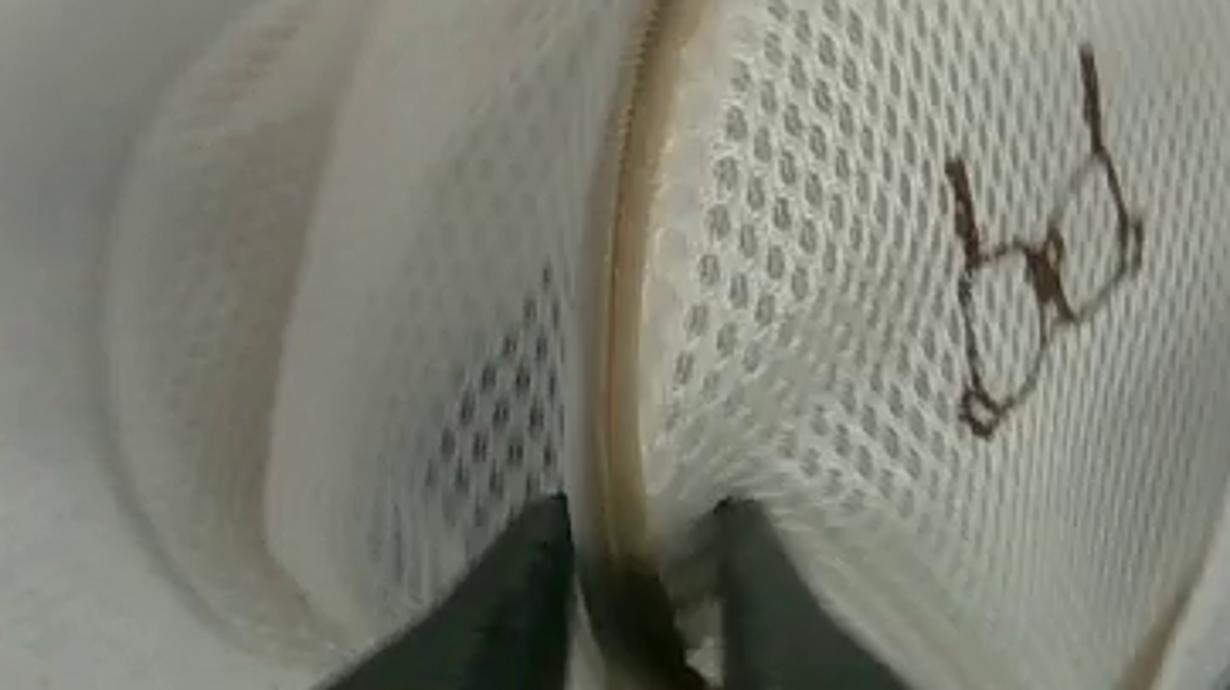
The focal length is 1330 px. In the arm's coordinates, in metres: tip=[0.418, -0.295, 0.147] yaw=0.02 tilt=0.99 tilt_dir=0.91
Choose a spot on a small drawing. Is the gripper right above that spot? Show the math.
Small drawing: pixel (1041, 253)
Spot straight below the gripper: (183, 339)
Gap right in the image ≈ 0.064 m
Gap up in the image ≈ 0.024 m
Image right, in the arm's axes = (cos(yaw), sin(yaw)) = (cos(0.02), sin(0.02)) = (1.000, 0.020)
Image up, in the arm's axes = (-sin(yaw), cos(yaw)) = (-0.020, 1.000)
Move = gap right × image right + gap up × image up = 0.064 × (1.000, 0.020) + 0.024 × (-0.020, 1.000) = (0.064, 0.025) m
New position = tip + move = (0.418, -0.295) + (0.064, 0.025) = (0.482, -0.270) m
Distance to move = √(0.064² + 0.025²) = 0.069 m
Lined up (within 0.02 m)? 0.069 ≥ 0.02, so no
